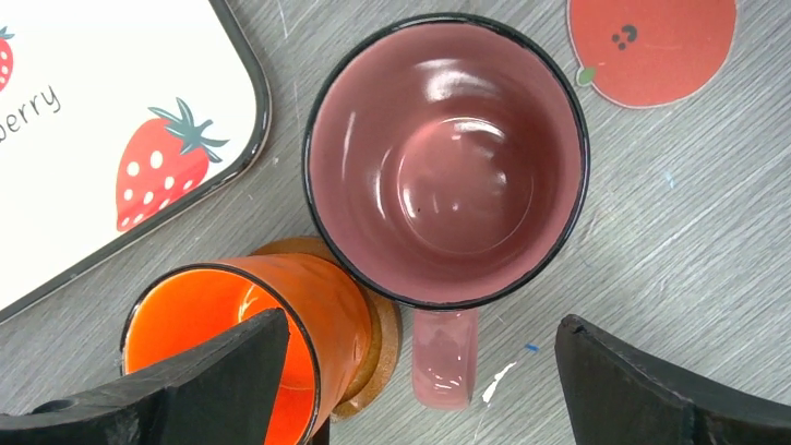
If the two objects switched spots, which would shift left in the camera's view, the orange cup located at (x=211, y=295) or the pink cup located at (x=445, y=147)?

the pink cup

If the pink cup located at (x=445, y=147) is struck on the side facing toward the orange cup located at (x=211, y=295), which way does it get knocked from the camera's view, left or right?

right

With pixel rows counted downward from the top edge, which has the smaller row number, the orange cup located at (x=211, y=295) or the pink cup located at (x=445, y=147)?

the pink cup

